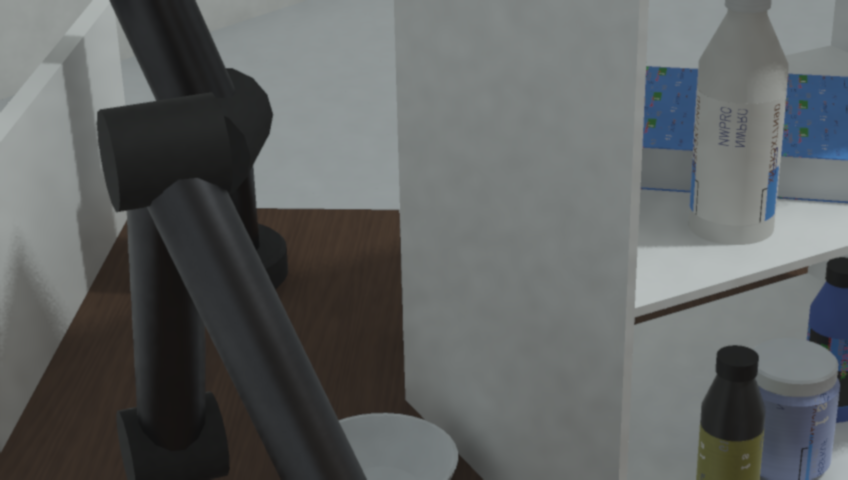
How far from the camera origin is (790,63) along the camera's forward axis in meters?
1.388

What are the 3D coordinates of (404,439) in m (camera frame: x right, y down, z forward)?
(-0.016, 0.161, 1.264)

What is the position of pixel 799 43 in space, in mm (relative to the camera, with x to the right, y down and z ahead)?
(969, -507, 4038)

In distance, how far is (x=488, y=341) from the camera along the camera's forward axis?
3.877 ft

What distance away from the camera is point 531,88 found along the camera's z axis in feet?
3.400

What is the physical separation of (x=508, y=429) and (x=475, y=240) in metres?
0.147

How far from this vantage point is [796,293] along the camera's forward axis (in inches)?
58.94

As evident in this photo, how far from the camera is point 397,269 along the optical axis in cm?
157.2

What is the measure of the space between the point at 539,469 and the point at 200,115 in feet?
1.346

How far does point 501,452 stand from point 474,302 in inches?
4.71

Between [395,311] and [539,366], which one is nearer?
[539,366]

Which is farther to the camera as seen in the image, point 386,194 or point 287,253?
point 386,194

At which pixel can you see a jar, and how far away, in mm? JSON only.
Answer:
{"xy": [797, 408], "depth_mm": 1184}

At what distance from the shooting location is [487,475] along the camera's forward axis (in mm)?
1239

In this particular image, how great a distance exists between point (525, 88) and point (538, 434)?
263 mm

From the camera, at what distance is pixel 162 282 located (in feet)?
3.147

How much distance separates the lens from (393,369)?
140.0cm
